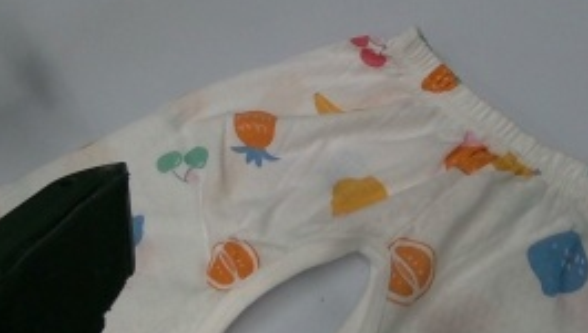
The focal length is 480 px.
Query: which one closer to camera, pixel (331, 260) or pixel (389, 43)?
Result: pixel (331, 260)
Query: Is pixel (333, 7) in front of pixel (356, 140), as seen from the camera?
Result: nope
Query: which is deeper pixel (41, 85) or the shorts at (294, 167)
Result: pixel (41, 85)
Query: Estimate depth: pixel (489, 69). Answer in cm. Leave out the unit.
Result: 26.3
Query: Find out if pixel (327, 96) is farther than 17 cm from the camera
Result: yep
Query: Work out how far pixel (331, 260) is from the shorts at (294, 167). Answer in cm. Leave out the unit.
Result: 5.4
